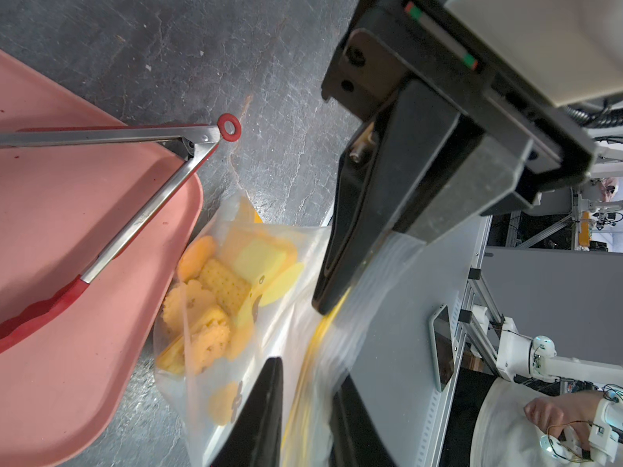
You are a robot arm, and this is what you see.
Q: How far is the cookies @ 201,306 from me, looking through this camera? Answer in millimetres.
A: 200
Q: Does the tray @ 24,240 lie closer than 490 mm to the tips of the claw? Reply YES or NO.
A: YES
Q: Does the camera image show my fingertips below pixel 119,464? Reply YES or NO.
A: NO
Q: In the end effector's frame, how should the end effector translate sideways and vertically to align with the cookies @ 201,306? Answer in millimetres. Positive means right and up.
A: [-77, -55]
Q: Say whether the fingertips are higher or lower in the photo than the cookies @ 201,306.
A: lower
